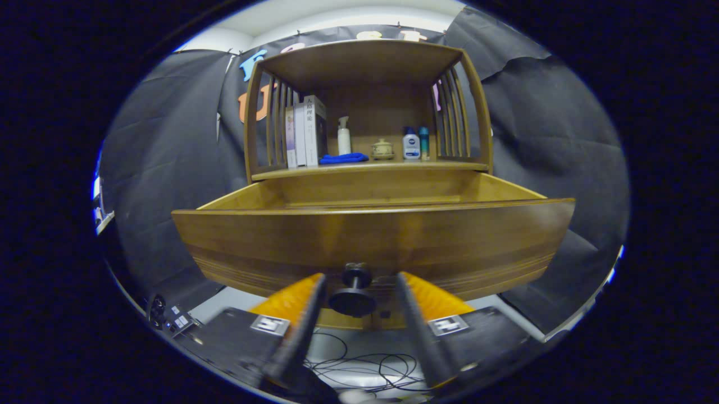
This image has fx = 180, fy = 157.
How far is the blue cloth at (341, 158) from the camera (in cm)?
56.6
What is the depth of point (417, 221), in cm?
13.1
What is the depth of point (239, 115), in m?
0.837
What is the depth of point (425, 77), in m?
0.453
